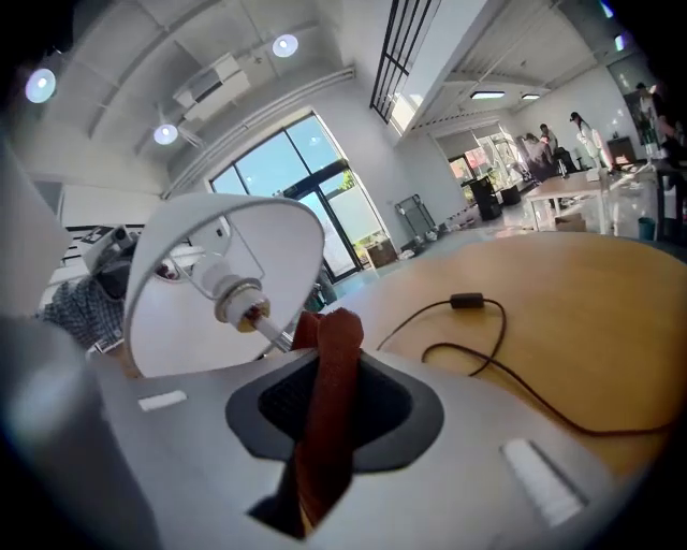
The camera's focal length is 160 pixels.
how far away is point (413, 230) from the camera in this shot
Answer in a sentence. The z-distance from the camera to point (413, 230) is 3327 millimeters.
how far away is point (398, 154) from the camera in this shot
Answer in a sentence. The z-distance from the camera to point (398, 154) is 3097 millimeters.
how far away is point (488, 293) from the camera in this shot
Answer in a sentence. The z-distance from the camera to point (488, 293) is 231 millimeters.
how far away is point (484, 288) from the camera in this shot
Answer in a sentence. The z-distance from the camera to point (484, 288) is 249 millimeters.
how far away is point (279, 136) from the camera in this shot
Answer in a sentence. The z-distance from the camera to point (279, 136) is 3304 millimeters.
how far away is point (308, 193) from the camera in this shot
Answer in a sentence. The z-distance from the camera to point (308, 193) is 3611 millimeters.
